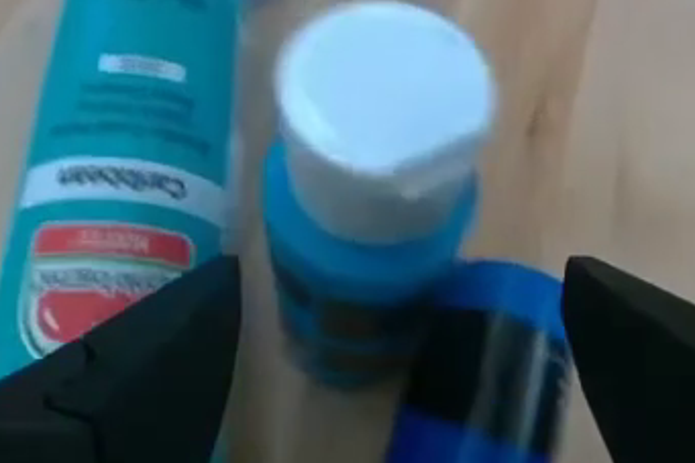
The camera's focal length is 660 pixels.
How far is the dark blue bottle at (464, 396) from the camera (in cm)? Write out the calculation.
True size ≈ 3.1 cm
Edge pixels: (409, 387), (561, 414)
Size in pixels = √((561 - 409)² + (414 - 387)²) = 154 px
Depth = focal length · true size / size in pixels = 660 · 3.1 / 154 = 13.3 cm
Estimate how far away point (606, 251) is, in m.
0.180
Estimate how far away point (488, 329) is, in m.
0.135
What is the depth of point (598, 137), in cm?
19.8
